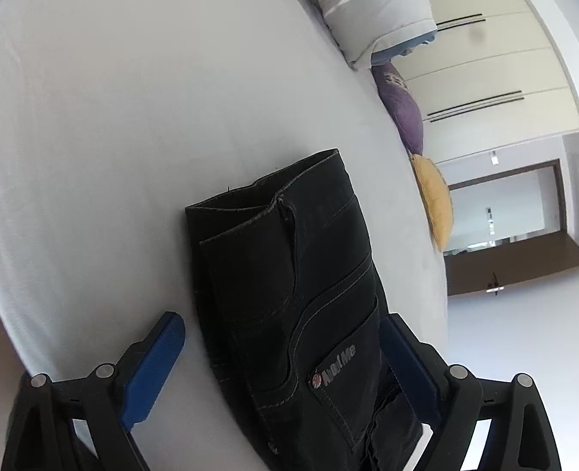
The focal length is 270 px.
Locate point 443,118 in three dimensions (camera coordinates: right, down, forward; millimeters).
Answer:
(1286, -993, 1824)

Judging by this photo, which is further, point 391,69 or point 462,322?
point 462,322

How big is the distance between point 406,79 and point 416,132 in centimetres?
132.6

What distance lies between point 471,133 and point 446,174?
2.137 ft

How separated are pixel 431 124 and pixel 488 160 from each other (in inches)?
33.60

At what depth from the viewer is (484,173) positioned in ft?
7.09

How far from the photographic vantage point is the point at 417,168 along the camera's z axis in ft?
3.32

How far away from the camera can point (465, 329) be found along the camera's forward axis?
1650 millimetres

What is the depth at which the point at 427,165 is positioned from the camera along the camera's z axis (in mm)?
1048

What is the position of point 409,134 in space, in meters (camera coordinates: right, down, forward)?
(0.490, -0.418, 0.971)

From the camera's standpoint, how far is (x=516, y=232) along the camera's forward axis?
267.4 centimetres

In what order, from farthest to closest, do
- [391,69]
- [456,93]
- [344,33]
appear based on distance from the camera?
1. [456,93]
2. [391,69]
3. [344,33]

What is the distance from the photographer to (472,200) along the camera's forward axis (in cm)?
288.7

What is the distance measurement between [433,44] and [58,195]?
8.487 feet

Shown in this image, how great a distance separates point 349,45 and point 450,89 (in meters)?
1.85

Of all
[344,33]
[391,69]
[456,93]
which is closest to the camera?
[344,33]

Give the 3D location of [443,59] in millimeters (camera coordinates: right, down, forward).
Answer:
(1292, -1498, 1623)

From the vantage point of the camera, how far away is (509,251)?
2.10m

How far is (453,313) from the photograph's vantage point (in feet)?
6.13

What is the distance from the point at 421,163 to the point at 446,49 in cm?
158.6

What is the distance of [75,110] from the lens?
4.08 inches
